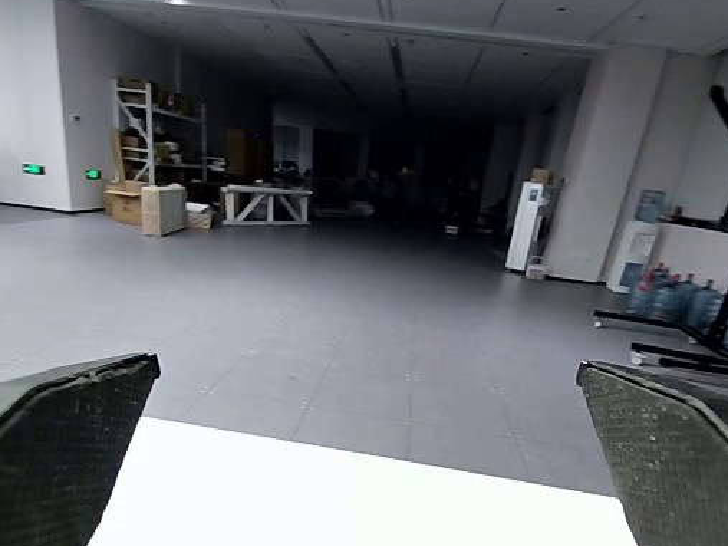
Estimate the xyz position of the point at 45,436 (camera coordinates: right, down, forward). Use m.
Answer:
(-0.047, 0.024, 0.063)

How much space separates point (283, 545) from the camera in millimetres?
383

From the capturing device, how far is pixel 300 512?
0.42 metres

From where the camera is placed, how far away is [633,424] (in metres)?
0.07

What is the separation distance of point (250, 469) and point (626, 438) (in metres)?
0.48

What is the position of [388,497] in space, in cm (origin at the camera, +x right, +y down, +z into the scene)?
(2.7, 24.9, 45.2)

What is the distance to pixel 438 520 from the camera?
426 millimetres

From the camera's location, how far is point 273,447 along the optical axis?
524 mm

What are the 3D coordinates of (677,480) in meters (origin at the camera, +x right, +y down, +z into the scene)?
(0.049, 0.032, 0.062)

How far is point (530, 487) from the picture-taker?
0.49 metres

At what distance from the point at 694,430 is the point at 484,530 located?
1.441 ft

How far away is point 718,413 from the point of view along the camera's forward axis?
0.194 ft

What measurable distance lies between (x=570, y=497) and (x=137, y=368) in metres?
0.54

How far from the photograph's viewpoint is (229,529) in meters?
0.40

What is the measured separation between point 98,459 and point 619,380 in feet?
0.32

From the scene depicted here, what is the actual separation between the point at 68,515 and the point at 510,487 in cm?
52.1

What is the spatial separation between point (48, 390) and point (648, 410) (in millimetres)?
97

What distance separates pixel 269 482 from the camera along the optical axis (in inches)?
18.25
